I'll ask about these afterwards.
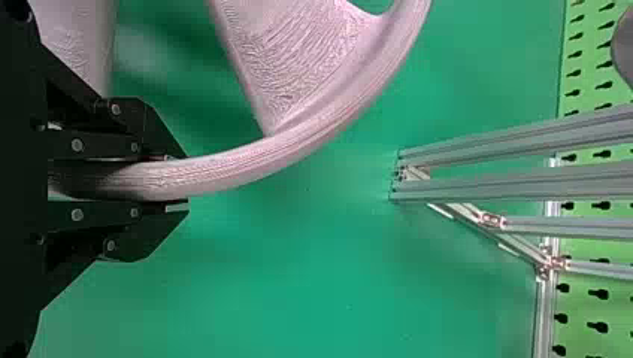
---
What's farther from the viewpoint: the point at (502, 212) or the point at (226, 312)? It would be the point at (502, 212).
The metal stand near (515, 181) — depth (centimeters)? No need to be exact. About 26 cm from the camera.
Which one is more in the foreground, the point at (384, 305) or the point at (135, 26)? The closer one is the point at (135, 26).
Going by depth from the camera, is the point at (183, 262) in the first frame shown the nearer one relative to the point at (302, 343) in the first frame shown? Yes.
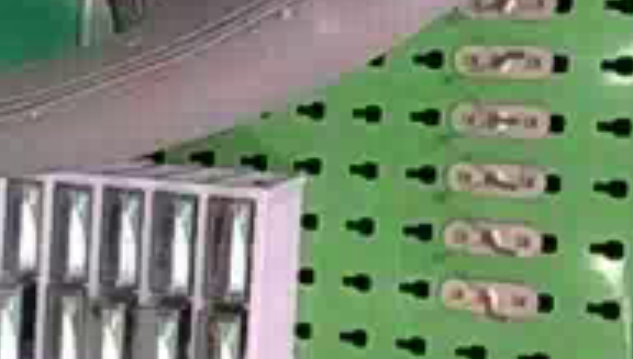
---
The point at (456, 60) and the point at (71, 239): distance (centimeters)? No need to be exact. approx 35 cm
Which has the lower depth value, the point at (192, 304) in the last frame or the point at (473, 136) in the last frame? The point at (192, 304) in the last frame is in front.
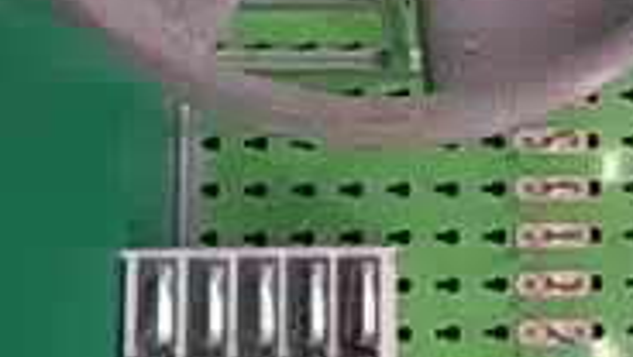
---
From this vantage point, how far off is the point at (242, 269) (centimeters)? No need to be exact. Around 64 cm.
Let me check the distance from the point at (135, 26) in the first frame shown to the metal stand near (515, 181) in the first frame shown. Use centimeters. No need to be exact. Best guess: 31 cm.
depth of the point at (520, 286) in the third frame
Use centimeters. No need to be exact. Maybe 75 cm.
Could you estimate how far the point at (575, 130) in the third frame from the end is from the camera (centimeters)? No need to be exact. The depth is 23 cm.
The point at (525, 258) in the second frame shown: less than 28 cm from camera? No.
